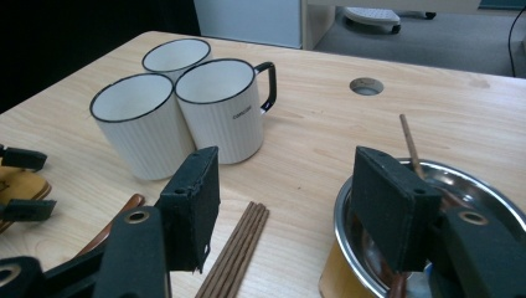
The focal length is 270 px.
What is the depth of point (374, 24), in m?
1.781
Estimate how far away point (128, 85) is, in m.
0.308
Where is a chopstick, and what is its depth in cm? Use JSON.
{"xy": [221, 283], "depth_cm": 22.7}
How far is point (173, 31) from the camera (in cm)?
156.6
